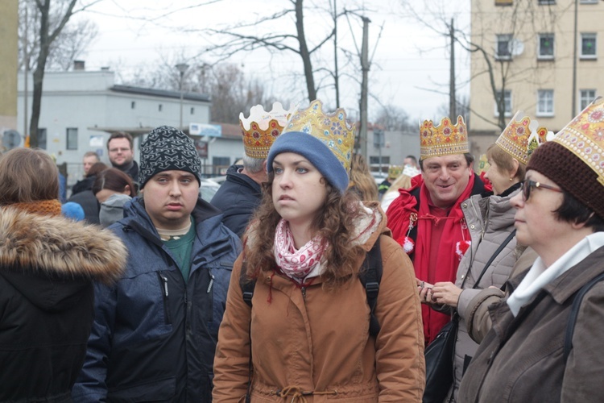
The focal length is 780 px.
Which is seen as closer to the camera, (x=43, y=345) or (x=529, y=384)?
(x=529, y=384)

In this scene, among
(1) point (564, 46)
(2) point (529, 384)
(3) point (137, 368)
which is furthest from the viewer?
(1) point (564, 46)

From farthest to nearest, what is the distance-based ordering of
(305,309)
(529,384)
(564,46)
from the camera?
(564,46)
(305,309)
(529,384)

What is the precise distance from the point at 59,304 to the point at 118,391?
60 cm

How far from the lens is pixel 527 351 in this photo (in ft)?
7.84

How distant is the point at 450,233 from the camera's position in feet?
15.9

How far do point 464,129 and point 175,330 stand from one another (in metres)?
2.61

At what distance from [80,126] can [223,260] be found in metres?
59.3

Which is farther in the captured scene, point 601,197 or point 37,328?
point 37,328

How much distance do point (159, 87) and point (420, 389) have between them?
241ft

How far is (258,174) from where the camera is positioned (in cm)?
535

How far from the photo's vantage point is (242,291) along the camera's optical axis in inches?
132

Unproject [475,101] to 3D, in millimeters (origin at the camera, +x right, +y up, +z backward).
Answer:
(9882, 5663, -44625)

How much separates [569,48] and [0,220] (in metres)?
44.6

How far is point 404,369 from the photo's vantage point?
3.06 metres

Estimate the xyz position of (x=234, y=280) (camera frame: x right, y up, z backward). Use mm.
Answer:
(-292, -345, -3408)

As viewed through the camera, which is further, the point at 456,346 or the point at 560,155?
the point at 456,346

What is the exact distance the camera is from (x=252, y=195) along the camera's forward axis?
5.20 metres

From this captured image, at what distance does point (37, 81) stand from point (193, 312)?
56.5 ft

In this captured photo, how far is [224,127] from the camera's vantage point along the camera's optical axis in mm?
72562

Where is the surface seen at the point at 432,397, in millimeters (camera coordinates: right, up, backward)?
(733, -1105, -4418)

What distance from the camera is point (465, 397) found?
8.87 feet

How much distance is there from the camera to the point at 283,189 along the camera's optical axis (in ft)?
10.6
